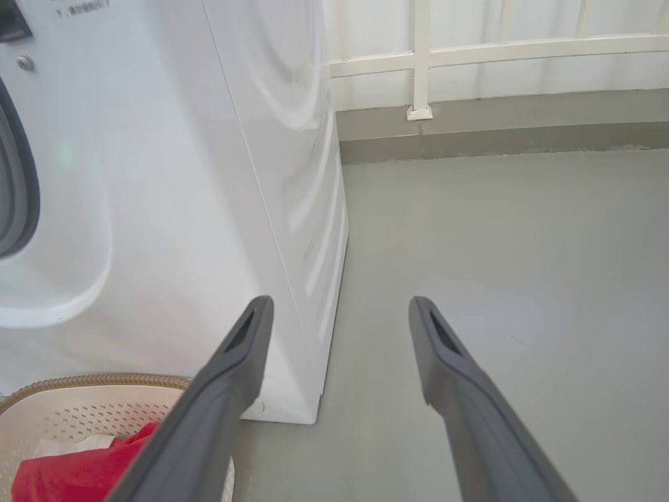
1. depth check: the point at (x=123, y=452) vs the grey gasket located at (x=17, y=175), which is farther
the point at (x=123, y=452)
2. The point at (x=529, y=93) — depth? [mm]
roughly 1116mm
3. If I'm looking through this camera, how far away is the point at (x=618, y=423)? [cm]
roughly 40cm
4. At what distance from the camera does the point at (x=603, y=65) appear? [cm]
roughly 105cm
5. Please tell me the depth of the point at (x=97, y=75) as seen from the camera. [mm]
roughly 175mm
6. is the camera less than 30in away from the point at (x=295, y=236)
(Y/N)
Y
